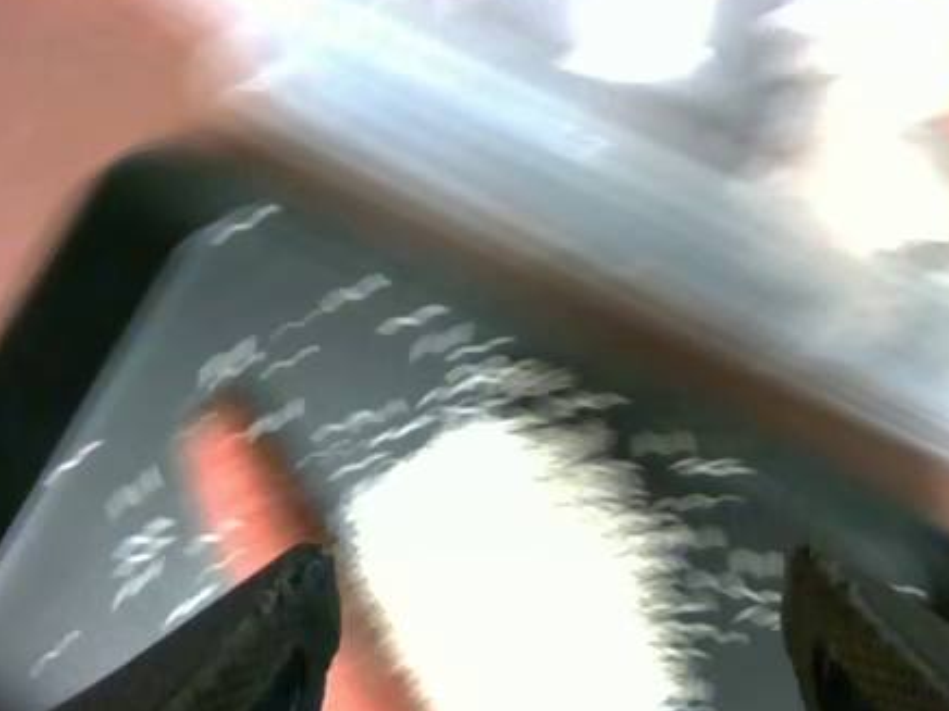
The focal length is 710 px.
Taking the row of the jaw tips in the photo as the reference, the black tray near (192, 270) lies above it.
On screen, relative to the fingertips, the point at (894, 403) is higher.
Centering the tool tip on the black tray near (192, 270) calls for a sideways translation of 0.115 meters left.
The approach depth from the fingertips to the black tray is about 0.140 meters.
